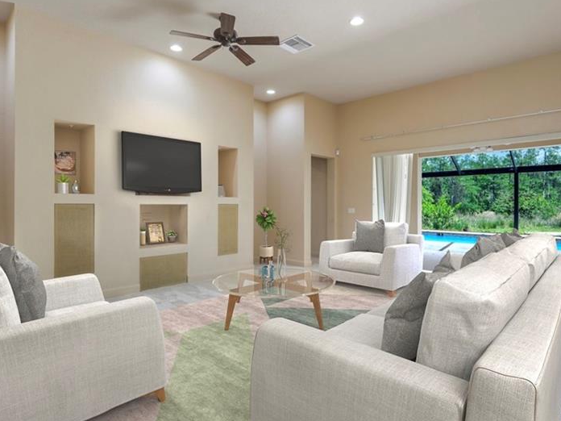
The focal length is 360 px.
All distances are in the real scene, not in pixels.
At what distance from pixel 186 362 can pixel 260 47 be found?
3648 mm

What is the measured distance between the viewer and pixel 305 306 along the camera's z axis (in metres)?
3.75

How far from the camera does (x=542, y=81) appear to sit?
15.3 ft

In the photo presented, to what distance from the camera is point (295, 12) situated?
3.67 metres

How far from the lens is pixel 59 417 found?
5.27 feet

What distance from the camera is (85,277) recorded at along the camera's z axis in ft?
8.48

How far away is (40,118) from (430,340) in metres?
4.17

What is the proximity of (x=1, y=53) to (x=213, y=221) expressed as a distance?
3.13 metres

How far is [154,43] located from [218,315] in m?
3.31

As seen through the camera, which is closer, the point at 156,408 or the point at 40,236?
the point at 156,408

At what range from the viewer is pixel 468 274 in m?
1.28

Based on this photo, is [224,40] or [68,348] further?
[224,40]

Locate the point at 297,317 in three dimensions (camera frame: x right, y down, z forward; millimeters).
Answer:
(155, 1001, 3397)

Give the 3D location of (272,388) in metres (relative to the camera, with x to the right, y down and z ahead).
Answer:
(-0.03, 0.71, 1.44)

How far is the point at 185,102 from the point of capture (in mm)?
5001

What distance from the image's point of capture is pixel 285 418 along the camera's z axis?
1.40 meters

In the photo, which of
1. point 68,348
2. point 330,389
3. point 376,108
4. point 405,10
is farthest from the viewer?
point 376,108

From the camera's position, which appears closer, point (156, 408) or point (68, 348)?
point (68, 348)

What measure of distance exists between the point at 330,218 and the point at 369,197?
2.92ft

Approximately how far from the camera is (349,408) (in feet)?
3.91

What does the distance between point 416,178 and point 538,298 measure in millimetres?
5356

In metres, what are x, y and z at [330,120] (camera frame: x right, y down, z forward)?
(0.93, -1.70, 6.85)

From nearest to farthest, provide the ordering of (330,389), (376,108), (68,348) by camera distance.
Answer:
(330,389), (68,348), (376,108)
